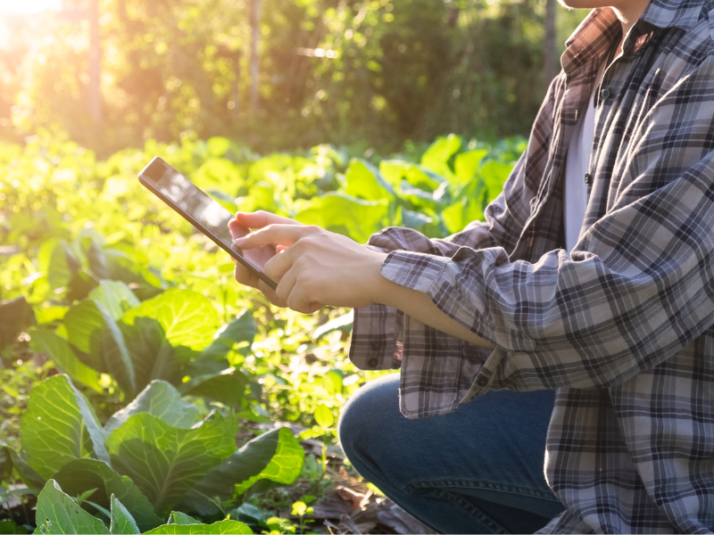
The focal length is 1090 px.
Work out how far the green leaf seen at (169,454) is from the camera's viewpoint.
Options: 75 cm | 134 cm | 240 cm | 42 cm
134 cm

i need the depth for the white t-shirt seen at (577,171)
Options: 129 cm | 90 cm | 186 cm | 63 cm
129 cm

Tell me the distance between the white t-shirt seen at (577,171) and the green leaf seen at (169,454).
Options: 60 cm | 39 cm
60 cm

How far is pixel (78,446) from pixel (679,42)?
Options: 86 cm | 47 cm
86 cm

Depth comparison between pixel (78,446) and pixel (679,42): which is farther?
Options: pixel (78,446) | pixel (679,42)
pixel (78,446)

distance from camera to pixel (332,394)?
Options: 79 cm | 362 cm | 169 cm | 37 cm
169 cm

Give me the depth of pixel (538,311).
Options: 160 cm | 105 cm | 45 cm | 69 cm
105 cm

